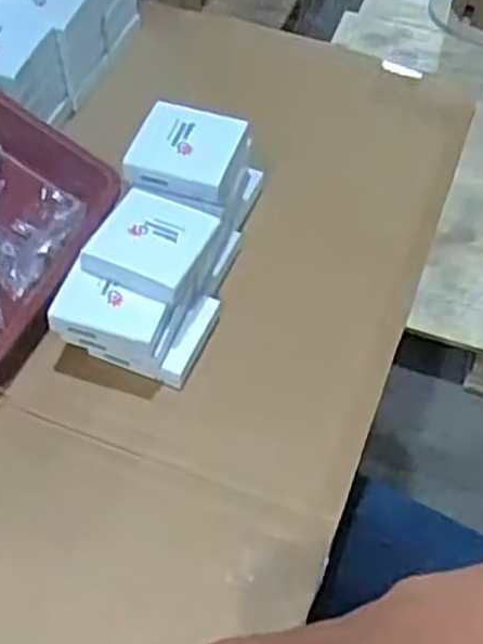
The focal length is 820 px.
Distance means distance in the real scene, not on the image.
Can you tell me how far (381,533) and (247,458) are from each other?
0.427 ft

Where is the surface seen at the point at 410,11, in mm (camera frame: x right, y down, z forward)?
(405, -749, 2040)

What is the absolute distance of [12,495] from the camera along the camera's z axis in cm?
58.5

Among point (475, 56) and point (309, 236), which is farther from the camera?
point (475, 56)

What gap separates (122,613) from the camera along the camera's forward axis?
57.0 cm

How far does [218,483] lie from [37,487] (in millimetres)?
136

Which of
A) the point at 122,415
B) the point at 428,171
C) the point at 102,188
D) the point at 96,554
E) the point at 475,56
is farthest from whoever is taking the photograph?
the point at 475,56

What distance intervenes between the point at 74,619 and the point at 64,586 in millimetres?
24

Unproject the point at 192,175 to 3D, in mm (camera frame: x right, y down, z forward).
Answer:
(-40, -118, 664)

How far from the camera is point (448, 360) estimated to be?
151.8 cm

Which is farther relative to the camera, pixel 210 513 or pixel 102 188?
pixel 102 188

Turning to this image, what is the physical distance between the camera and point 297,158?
3.332 feet

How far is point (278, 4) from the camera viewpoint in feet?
6.60

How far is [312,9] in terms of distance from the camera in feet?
6.65

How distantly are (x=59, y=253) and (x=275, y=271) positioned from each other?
49.6cm

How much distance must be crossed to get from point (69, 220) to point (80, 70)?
0.615 feet

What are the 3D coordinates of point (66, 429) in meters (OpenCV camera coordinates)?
(-0.137, 0.084, 0.628)

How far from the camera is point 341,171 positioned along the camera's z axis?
1025 millimetres

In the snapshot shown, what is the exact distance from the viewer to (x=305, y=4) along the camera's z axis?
203.0 cm

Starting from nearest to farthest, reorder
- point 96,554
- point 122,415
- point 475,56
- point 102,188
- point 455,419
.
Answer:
point 96,554, point 122,415, point 102,188, point 455,419, point 475,56

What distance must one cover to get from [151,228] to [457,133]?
47.2cm

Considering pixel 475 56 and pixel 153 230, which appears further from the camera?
pixel 475 56

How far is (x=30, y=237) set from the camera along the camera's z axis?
28.32 inches
